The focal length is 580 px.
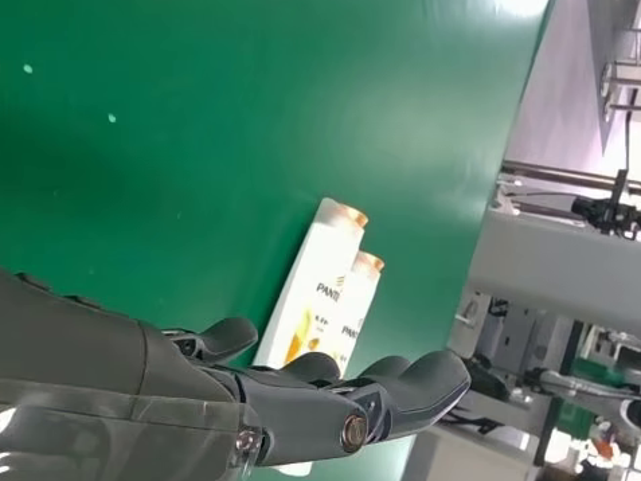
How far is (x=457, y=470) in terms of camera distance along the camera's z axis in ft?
7.60

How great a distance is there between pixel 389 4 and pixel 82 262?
34.2 centimetres

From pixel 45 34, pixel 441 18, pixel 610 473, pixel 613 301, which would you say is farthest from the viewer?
pixel 610 473

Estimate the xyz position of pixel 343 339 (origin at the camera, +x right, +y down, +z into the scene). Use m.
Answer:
(0.019, 0.082, 0.489)

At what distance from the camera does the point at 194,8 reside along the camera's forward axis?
0.32 m

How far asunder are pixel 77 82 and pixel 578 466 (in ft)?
8.20

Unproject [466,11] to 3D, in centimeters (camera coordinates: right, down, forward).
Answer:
(16.4, -25.6, 63.2)

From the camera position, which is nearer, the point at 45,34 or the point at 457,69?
the point at 45,34

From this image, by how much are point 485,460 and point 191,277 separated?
86.90 inches

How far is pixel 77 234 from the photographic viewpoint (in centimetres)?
29.1

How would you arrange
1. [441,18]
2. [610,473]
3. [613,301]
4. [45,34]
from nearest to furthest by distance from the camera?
[45,34]
[441,18]
[613,301]
[610,473]

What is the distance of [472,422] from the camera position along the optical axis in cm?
263.5

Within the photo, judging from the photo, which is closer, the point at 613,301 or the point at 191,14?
the point at 191,14

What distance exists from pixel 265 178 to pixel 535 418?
87.74 inches

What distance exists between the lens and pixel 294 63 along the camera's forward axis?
406mm

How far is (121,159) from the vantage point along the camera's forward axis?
0.30 meters

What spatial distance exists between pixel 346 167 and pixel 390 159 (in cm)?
8.4

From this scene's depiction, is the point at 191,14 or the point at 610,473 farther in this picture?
the point at 610,473

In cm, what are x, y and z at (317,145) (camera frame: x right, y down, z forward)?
(-0.2, -7.5, 45.4)

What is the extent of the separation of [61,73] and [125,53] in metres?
0.04

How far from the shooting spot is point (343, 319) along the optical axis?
1.575 ft

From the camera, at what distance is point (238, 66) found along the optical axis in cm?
35.9

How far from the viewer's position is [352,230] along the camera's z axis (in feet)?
1.51
